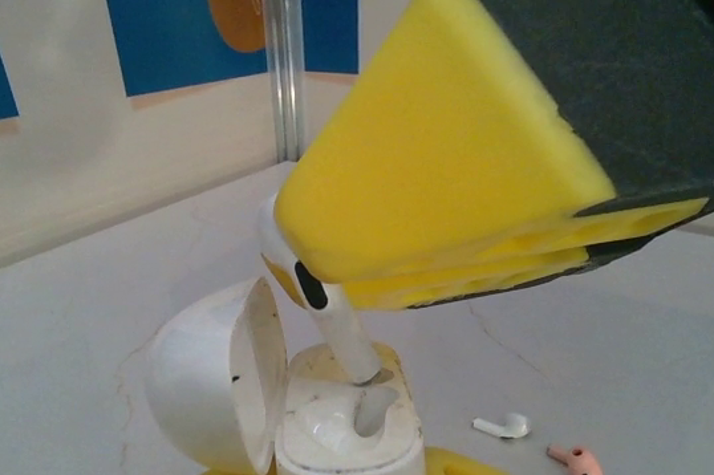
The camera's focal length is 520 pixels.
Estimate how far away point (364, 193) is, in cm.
6.6
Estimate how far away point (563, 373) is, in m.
0.346
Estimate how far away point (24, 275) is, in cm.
48.6
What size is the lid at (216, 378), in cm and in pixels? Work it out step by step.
True size ≈ 2.6 cm
Edges: (207, 465), (226, 289)
Apparent size = √((226 − 207)² + (465 − 289)²) = 177 px
